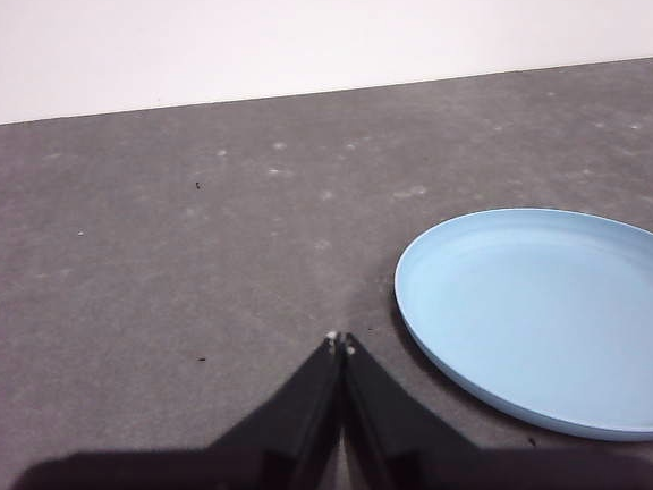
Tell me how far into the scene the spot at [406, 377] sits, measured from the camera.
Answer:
28.7 cm
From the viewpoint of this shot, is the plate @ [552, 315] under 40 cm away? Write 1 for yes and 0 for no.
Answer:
1
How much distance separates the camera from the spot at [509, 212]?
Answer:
39.3 cm
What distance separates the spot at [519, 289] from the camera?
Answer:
34.4 cm
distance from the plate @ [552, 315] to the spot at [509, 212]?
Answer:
10.0 cm
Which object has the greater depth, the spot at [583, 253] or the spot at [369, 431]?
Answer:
the spot at [583, 253]
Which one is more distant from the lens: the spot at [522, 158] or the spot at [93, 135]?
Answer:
the spot at [93, 135]
